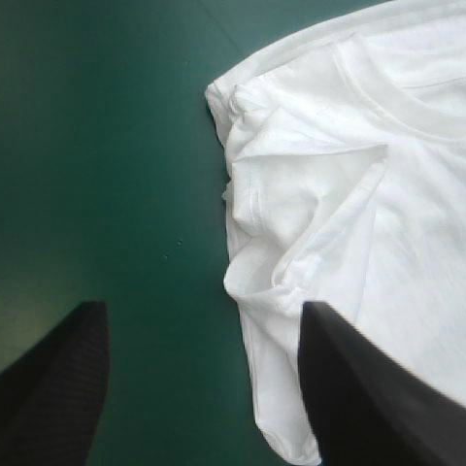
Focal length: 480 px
1. Along the gripper's pointing direction, how far is the fingertip plane from the T-shirt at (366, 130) (centimetres)? Round it.
23
2. Which direction and how far sideways to align the fingertips with the T-shirt (centimetres)? Round it.
right: 11
